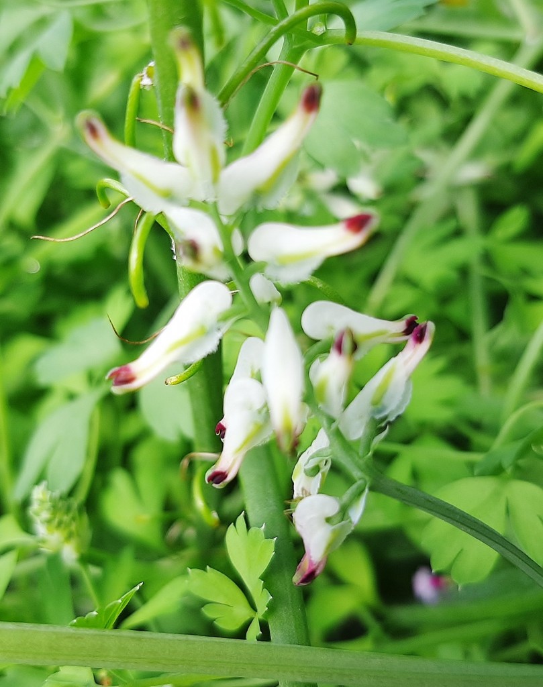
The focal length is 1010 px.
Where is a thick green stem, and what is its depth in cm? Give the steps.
Position in the image: (284, 555)
Opposite edges: (255, 449), (293, 642)
Span in pixels = √((293 − 255)² + (642 − 449)²) = 197 px
Real span ≈ 2.0 cm
Distance = focal length × real span ÷ span in pixels = 1010 × 2.0 ÷ 197 = 10.3 cm
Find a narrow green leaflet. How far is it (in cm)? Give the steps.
Position in the image: (227, 590)
Opposite edges: (225, 628), (243, 514)
Span in pixels = √((243 − 225)² + (628 − 514)²) = 115 px
Real span ≈ 1.2 cm
Distance = focal length × real span ÷ span in pixels = 1010 × 1.2 ÷ 115 = 10.5 cm
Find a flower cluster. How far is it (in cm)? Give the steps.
Position in the image: (277, 260)
Opposite edges: (174, 37), (351, 528)
Span in pixels = √((351 − 174)² + (528 − 37)²) = 522 px
Real span ≈ 4.0 cm
Distance = focal length × real span ÷ span in pixels = 1010 × 4.0 ÷ 522 = 7.7 cm
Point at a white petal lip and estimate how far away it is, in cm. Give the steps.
Position in the image: (284, 379)
Opposite edges: (278, 308), (288, 451)
Span in pixels = √((288 − 278)² + (451 − 308)²) = 143 px
Real span ≈ 1.1 cm
Distance = focal length × real span ÷ span in pixels = 1010 × 1.1 ÷ 143 = 7.8 cm
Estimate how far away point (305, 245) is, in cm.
7.6
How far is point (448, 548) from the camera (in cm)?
11.0
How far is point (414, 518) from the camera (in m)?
0.145
